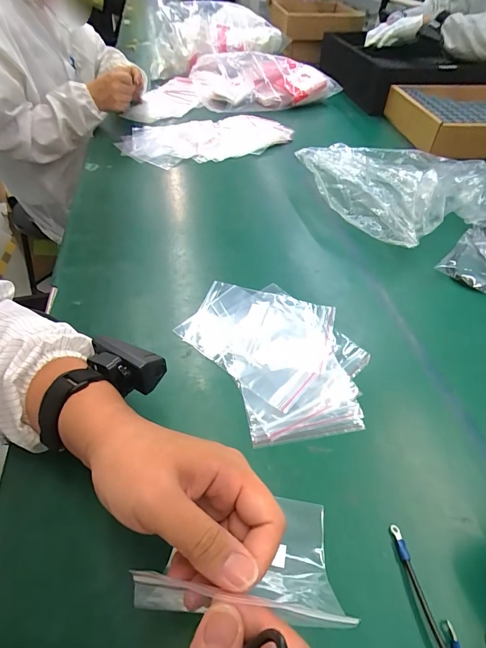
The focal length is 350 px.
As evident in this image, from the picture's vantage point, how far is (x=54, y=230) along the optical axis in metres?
1.06

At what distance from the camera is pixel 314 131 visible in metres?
1.04

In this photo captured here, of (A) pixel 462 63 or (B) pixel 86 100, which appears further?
(A) pixel 462 63

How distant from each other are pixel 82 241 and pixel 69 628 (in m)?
0.48

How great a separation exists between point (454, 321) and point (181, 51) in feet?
4.52

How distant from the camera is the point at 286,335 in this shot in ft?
1.46

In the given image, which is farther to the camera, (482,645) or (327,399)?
(327,399)

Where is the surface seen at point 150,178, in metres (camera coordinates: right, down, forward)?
(-0.195, -0.306, 0.735)

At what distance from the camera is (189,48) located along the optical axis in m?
1.23

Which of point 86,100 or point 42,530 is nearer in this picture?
point 42,530

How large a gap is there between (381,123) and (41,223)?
41.32 inches

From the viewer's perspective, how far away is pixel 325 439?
35.3 cm

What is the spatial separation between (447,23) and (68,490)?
1285 mm

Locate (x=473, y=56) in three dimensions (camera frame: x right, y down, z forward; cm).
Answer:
(60.0, -69.5, 90.6)

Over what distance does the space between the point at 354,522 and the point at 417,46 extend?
50.69 inches

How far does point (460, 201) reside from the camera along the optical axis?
0.60 meters

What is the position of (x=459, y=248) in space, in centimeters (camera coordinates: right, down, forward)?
(35.8, -12.5, 57.8)

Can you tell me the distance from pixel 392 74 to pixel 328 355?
3.496 ft

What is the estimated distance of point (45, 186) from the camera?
921mm

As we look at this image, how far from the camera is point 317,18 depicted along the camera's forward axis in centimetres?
132.4

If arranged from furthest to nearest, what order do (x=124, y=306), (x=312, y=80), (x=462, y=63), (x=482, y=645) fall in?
(x=312, y=80), (x=462, y=63), (x=124, y=306), (x=482, y=645)

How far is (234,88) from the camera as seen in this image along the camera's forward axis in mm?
1099

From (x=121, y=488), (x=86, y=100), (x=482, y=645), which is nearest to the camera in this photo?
(x=121, y=488)
